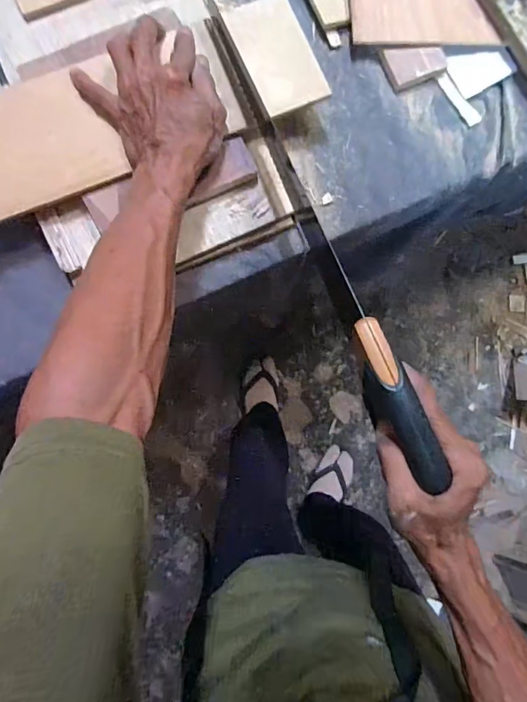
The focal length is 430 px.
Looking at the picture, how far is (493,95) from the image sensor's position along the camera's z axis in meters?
0.436

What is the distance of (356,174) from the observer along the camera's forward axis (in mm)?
448

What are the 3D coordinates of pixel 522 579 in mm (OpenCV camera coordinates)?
(763, 659, 1266)

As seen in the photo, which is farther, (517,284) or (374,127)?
(517,284)

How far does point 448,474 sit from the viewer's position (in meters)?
0.305

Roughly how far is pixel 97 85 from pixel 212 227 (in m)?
0.162

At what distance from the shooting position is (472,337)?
1216mm

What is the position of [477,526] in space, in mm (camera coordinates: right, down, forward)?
(639, 511, 1275)

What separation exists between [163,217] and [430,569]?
33.6 centimetres

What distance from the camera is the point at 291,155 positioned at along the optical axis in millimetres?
445

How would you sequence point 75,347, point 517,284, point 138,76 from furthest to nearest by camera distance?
point 517,284
point 138,76
point 75,347

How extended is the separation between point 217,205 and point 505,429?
1.158 m

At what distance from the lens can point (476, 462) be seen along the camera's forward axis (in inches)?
11.86

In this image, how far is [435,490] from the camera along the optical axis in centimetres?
30.5

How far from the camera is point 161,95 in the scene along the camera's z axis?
348 mm

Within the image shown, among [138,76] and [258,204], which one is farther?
[258,204]

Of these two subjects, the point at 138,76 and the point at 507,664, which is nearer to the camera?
the point at 507,664

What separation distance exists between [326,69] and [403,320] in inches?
34.00

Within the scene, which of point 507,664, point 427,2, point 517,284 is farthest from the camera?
point 517,284

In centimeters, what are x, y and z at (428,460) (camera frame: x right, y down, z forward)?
(11.9, 7.6, 30.6)

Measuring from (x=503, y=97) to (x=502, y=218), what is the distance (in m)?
0.855

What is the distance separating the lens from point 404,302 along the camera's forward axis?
1.196 m

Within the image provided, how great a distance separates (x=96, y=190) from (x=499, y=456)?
4.159 ft
